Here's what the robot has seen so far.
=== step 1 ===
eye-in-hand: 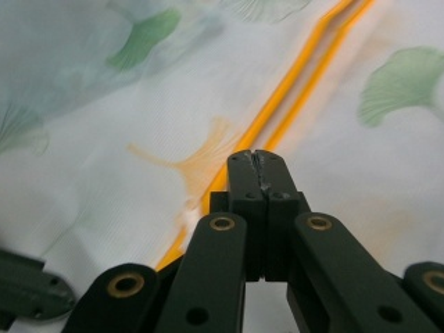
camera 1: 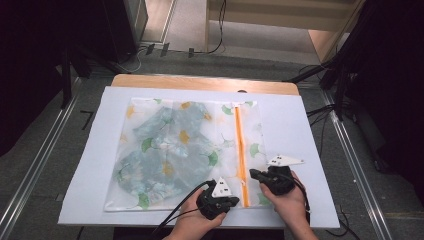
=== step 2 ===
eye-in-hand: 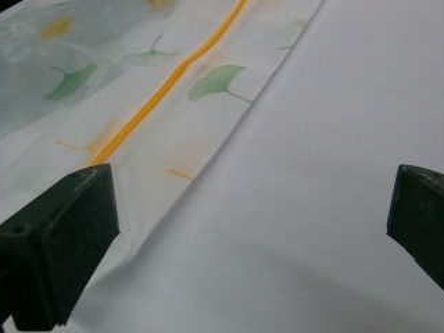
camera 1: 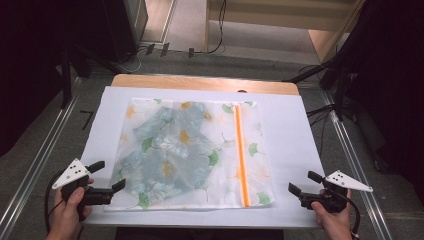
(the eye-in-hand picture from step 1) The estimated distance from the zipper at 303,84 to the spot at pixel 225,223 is 4.4 in.
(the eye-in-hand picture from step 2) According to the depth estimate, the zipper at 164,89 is 10.5 in from the camera.
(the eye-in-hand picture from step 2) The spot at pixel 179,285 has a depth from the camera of 6.0 in.
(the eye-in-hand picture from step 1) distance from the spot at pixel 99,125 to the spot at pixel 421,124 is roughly 6.5 in
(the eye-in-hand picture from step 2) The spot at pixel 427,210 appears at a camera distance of 3.0 in.
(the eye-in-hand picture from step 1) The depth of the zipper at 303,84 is 6.3 in.
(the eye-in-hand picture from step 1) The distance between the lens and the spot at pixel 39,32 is 8.1 in.
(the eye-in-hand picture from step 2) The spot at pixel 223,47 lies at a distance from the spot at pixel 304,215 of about 7.8 in.
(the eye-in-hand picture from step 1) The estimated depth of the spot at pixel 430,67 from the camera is 5.8 in.
